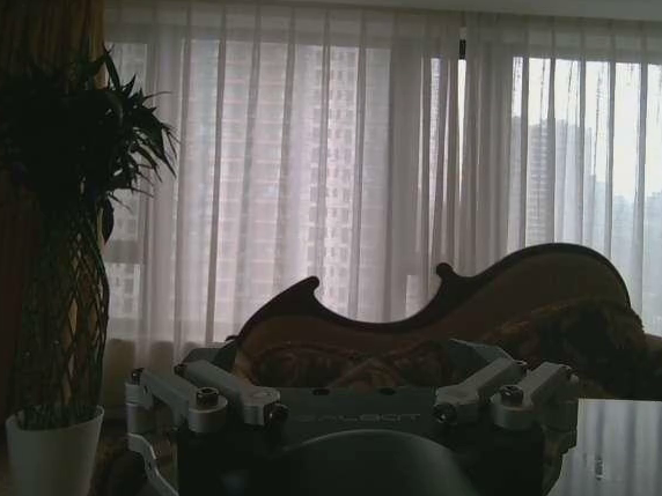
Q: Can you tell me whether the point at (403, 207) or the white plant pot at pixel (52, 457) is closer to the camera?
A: The white plant pot at pixel (52, 457) is in front.
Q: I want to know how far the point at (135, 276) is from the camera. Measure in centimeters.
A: It's roughly 240.8 centimeters from the lens.
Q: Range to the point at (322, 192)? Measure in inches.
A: 96.2 inches, roughly.
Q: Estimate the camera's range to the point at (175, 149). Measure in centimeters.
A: Close to 224.4 centimeters.
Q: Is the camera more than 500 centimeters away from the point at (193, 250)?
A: no
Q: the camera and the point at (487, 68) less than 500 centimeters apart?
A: yes
